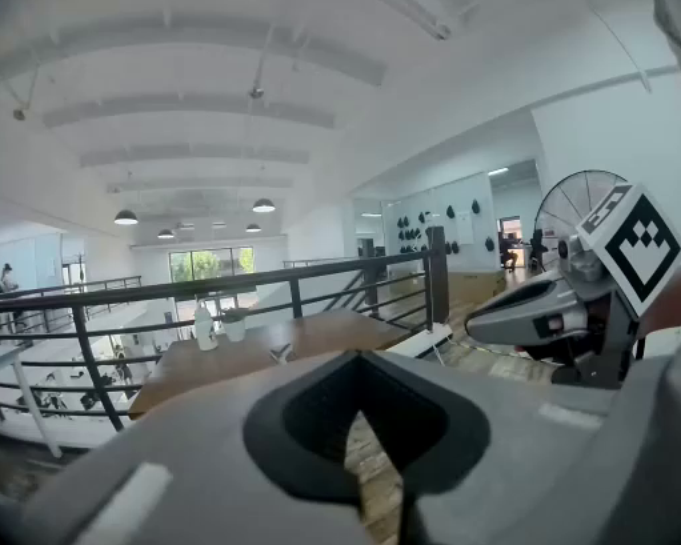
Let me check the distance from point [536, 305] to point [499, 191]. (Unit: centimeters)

It comes to 687cm.

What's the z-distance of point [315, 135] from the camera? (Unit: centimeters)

That's 369cm.

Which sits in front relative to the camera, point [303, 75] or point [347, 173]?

Should be point [303, 75].

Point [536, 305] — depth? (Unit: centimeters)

12cm.

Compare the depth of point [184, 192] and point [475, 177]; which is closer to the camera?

Pretty sure it's point [475, 177].

